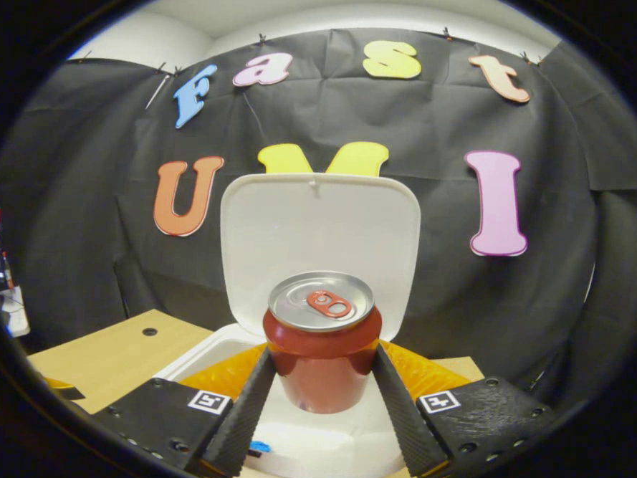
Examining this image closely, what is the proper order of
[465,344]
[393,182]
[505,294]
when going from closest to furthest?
1. [393,182]
2. [505,294]
3. [465,344]

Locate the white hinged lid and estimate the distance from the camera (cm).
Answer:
(320,227), 20.6 cm

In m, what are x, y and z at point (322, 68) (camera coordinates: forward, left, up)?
(0.561, -0.006, 0.643)

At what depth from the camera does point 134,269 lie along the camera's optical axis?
28.26 inches

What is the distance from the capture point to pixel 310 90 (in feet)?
1.86

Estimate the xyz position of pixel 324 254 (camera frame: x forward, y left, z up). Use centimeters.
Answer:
(21.1, -0.5, -1.6)

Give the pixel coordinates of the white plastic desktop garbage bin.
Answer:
(310, 443)

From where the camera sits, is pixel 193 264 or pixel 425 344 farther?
pixel 193 264

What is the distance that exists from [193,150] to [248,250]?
2.194 ft

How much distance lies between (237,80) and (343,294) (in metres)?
0.92

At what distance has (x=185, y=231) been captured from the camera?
2.131 ft

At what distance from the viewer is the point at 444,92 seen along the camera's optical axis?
1.523ft

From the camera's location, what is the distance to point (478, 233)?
1.441 ft

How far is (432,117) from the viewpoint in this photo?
483 mm

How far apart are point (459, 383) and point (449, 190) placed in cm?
50.9

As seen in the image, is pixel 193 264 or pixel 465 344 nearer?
pixel 465 344

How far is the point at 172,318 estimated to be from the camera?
2.241 feet

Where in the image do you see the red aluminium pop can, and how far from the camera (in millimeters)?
[322,350], 93 millimeters

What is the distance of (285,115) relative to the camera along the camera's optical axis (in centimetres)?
57.5
